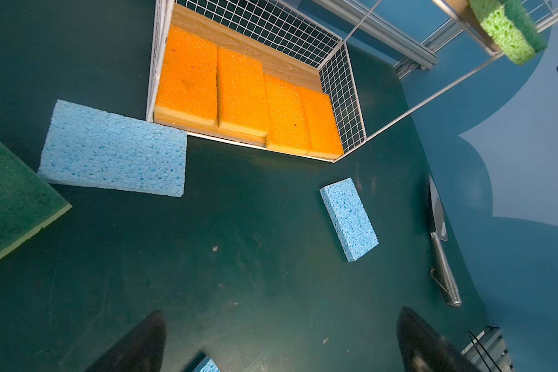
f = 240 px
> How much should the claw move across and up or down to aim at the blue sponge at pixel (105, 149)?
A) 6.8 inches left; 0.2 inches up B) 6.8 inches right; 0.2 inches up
A
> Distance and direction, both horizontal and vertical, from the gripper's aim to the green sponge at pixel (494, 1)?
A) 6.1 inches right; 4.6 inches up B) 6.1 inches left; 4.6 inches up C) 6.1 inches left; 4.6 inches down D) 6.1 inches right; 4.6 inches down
A
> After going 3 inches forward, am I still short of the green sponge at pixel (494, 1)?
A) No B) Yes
B
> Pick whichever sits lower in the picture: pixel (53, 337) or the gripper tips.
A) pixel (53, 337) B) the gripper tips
A
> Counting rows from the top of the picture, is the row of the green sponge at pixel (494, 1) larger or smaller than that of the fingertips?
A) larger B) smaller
B
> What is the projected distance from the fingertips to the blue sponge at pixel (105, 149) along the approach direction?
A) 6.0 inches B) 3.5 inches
A
